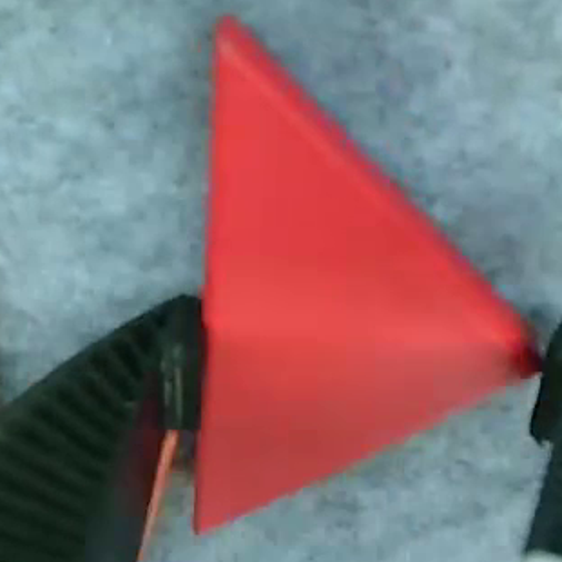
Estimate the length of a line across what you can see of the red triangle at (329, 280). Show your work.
Actual size ≈ 3.7 cm
Edges: (206, 275), (491, 287)
Size in pixels = √((491 - 206)² + (287 - 275)²) = 285 px
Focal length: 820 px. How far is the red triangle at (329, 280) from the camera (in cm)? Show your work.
Depth = focal length × actual size / size in pixels = 820 × 3.7 / 285 = 10.6 cm
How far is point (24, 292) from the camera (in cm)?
12.0
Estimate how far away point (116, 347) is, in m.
0.105
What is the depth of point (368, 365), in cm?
11.0
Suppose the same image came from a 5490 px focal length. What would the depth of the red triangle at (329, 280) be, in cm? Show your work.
Depth = focal length × actual size / size in pixels = 5490 × 3.7 / 285 = 71.3 cm
